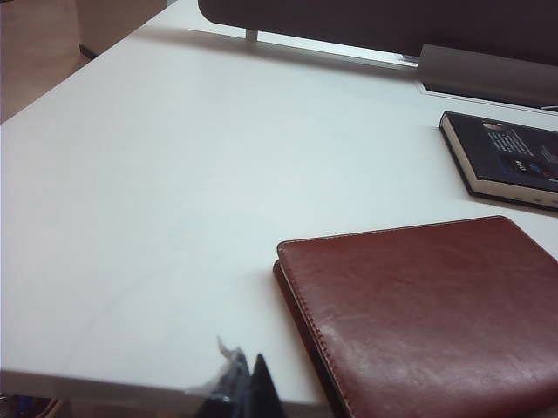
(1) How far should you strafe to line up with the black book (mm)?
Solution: right: 249 mm
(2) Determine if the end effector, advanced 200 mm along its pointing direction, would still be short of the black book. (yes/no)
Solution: yes
